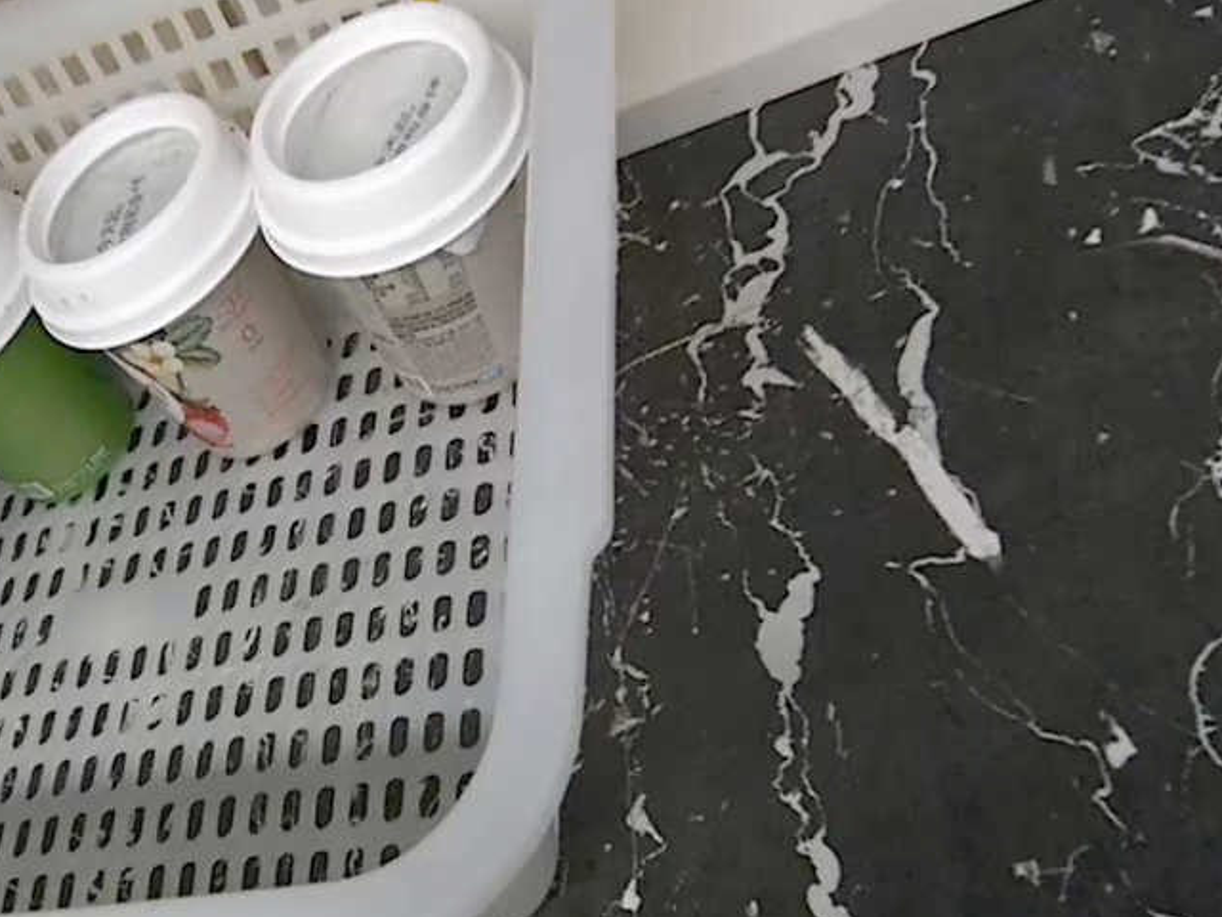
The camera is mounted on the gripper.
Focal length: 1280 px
If the two vertical halves of the frame changed places, would the part of the basket at (168,730) be found to the left of the centre line? -> no
For a grab at the centre of this view, which way would the grab be too far relative to the cup at (155,277), right or left? -> right
